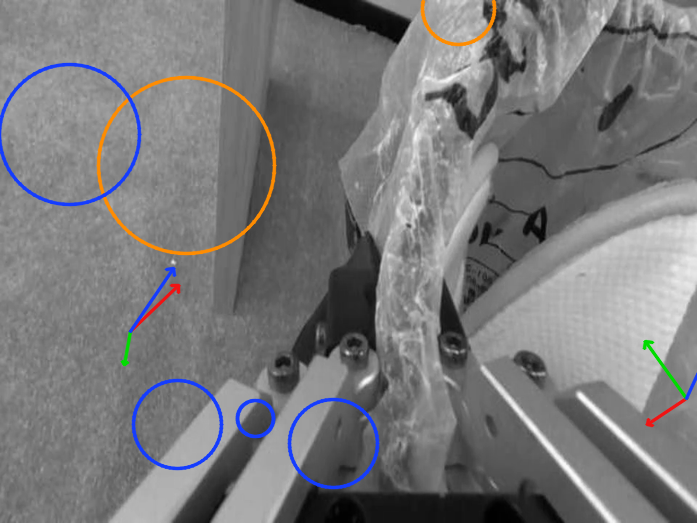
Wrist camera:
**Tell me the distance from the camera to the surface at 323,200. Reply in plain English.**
I'd say 56.0 cm.

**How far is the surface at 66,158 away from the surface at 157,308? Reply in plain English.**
About 21.8 cm apart.

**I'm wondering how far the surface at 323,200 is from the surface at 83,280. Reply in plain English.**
Somewhere around 32.1 cm.

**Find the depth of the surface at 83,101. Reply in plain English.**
It's roughly 52.0 cm from the lens.

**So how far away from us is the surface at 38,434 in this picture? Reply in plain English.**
32.5 cm from the camera.

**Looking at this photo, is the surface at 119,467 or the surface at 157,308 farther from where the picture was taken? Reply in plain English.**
The surface at 157,308.

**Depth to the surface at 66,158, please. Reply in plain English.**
Approximately 46.7 cm.

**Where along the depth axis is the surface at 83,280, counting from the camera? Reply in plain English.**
40.2 cm.

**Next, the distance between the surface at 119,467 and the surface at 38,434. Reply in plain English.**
The distance is about 7.6 cm.

